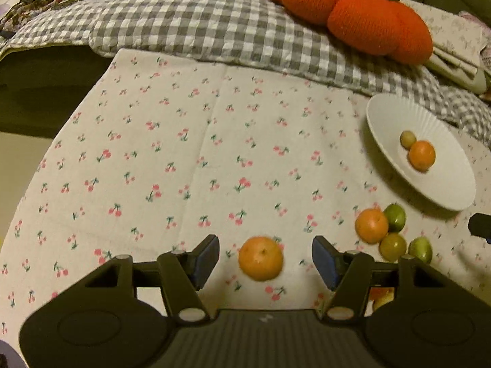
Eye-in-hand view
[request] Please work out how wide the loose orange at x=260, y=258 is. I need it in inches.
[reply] About 1.4 in.
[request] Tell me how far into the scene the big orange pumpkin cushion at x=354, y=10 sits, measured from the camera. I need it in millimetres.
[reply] About 311 mm.
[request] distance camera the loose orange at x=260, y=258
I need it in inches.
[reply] About 7.3 in.
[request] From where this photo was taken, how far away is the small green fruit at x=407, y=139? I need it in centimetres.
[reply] About 32.6 cm.
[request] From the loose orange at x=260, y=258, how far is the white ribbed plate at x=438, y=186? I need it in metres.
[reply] About 0.279 m.
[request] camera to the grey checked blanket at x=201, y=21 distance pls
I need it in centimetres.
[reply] About 32.9 cm.
